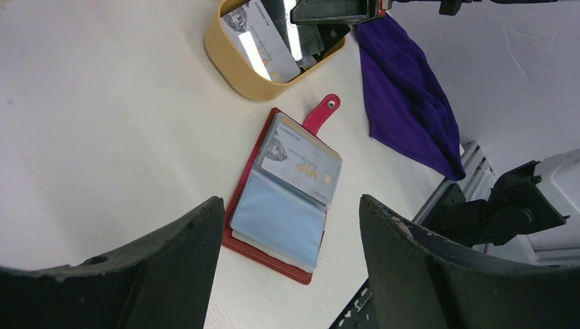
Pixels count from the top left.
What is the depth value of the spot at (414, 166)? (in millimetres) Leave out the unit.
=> 470
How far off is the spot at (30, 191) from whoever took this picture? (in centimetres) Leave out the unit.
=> 18.4
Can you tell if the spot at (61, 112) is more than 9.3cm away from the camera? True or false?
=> True.
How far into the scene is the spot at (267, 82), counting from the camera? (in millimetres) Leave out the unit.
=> 280
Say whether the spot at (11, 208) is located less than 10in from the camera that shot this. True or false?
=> True.
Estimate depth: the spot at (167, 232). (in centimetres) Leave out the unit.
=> 9.6
